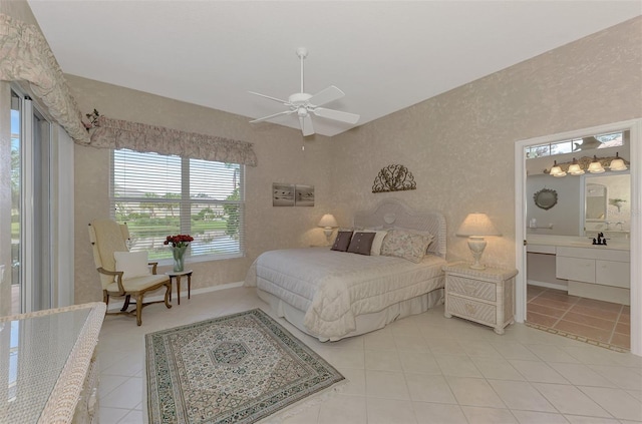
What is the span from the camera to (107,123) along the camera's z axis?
3.44 metres

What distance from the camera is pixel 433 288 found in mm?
3350

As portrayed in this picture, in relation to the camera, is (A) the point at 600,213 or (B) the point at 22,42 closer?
(B) the point at 22,42

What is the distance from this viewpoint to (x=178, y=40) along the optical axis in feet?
8.45

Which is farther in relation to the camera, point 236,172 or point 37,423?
point 236,172

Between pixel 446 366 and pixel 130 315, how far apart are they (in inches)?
136

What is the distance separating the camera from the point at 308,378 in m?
2.06

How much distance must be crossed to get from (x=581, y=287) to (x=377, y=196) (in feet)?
10.6

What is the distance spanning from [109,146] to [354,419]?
4.11 metres

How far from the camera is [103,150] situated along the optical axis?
3.50 metres

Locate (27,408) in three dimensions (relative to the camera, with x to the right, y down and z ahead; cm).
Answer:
(-75, 50, 67)

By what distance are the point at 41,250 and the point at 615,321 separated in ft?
20.3

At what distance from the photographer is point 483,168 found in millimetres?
3350

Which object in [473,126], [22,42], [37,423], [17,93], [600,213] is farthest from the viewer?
[600,213]

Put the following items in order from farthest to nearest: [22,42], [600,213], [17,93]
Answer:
[600,213] > [17,93] > [22,42]

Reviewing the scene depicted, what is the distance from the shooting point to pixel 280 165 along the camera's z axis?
5.04 metres

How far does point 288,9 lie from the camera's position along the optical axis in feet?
7.17

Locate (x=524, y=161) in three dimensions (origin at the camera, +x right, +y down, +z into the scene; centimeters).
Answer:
(232, -57, 300)

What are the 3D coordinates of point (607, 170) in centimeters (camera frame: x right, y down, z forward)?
(440, -63, 404)

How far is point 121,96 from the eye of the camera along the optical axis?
3.57m

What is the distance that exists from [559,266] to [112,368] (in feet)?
18.2

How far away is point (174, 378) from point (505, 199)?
382cm

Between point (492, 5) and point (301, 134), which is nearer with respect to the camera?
point (492, 5)
